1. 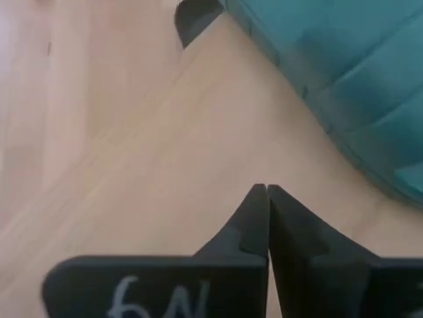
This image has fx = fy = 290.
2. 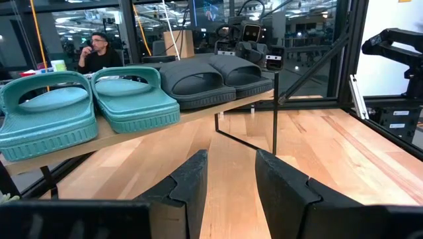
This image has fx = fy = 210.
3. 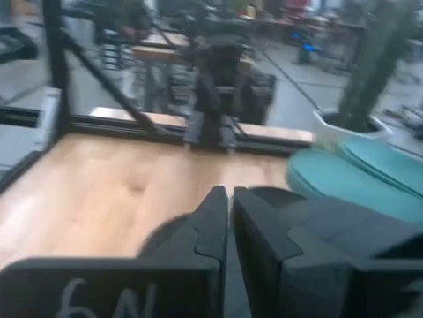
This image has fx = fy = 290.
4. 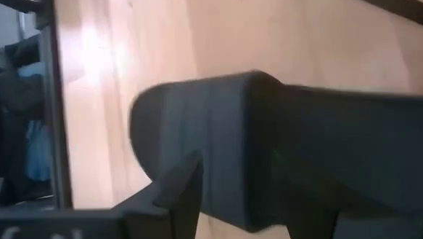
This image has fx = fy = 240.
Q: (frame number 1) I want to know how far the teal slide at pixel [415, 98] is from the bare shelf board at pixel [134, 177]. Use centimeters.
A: roughly 13.3 cm
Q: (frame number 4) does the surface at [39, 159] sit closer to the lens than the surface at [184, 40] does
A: no
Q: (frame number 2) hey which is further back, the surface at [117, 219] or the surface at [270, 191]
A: the surface at [270, 191]
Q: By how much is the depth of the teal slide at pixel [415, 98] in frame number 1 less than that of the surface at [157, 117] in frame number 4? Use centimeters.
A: 7.2 cm
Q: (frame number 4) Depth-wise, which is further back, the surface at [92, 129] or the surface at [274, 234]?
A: the surface at [92, 129]
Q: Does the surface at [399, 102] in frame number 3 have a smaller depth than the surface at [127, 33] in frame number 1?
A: no
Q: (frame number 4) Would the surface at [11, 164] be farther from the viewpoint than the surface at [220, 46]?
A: yes
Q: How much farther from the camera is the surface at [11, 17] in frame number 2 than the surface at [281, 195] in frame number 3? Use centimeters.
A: 297.1 cm
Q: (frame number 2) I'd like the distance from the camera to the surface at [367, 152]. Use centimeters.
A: roughly 46.5 cm
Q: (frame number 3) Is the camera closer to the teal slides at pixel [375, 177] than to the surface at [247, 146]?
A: yes
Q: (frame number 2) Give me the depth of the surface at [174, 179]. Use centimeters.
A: roughly 7.2 cm
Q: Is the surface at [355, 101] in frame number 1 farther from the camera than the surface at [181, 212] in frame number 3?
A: no
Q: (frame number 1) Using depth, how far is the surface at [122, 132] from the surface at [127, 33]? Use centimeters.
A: roughly 26.1 cm
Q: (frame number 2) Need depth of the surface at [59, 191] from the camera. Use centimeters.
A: roughly 40.3 cm
